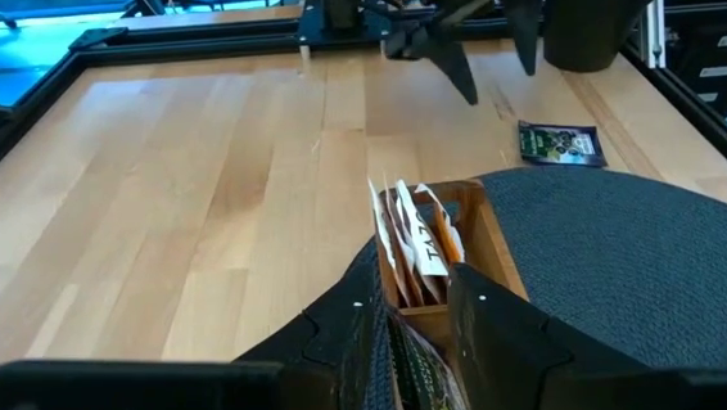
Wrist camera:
1. i need the depth for the spot at (7, 0)
2.946 meters
2. Please report the distance between the lens and the spot at (257, 176).
0.397 meters
3. Tell me the distance between the camera and the spot at (642, 267).
0.290 meters
4. I'd like the distance from the camera to the spot at (283, 95).
0.498 meters
5. Depth estimate for the spot at (419, 324), please.
0.224 meters
6. Give me the range from the camera to the spot at (549, 82).
0.480 meters
7. What's the depth of the spot at (37, 62) in this frame?
2.602 meters
